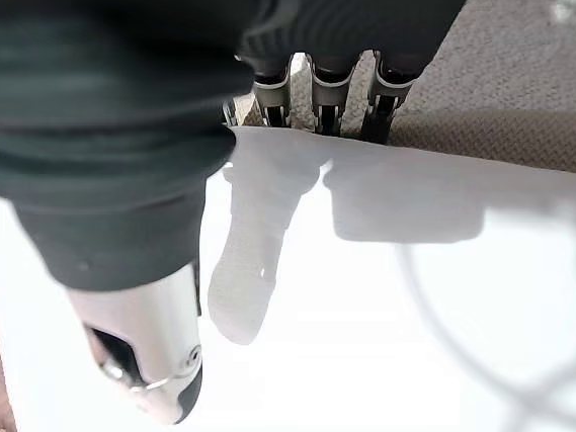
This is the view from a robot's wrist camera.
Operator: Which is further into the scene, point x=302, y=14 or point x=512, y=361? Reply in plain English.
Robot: Checking point x=302, y=14 against point x=512, y=361, the farther from the camera turns out to be point x=512, y=361.
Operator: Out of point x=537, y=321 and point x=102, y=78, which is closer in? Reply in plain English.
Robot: In this photo, of point x=537, y=321 and point x=102, y=78, the one closer to the camera is point x=102, y=78.
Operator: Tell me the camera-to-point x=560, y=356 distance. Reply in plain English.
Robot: In this image, the depth of point x=560, y=356 is roughly 13.5 cm.
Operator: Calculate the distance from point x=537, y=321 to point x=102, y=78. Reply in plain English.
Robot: A straight line from point x=537, y=321 to point x=102, y=78 would be 17.5 cm long.
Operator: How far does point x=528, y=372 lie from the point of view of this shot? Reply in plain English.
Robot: Relative to the camera, point x=528, y=372 sits at a depth of 13.5 cm.
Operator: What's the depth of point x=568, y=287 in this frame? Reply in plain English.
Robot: The estimated depth of point x=568, y=287 from the camera is 13.8 cm.
